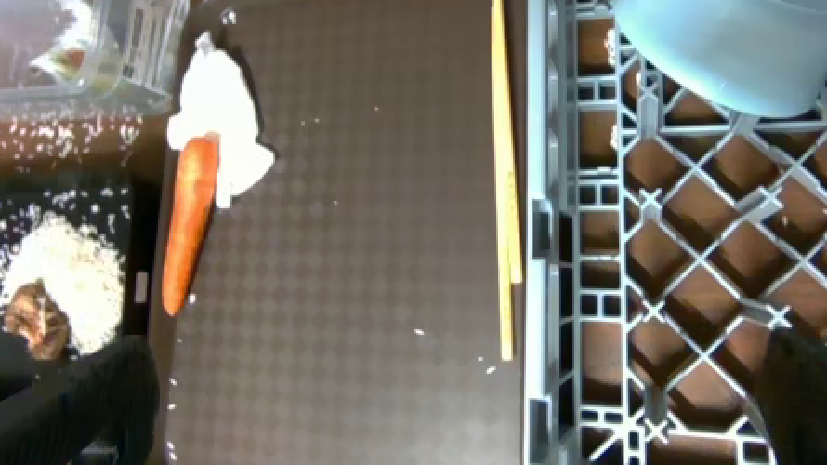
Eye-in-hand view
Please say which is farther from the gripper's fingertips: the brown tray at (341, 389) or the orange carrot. the orange carrot
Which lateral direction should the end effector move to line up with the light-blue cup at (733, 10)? right
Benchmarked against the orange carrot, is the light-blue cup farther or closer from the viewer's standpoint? closer
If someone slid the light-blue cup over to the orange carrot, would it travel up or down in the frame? down
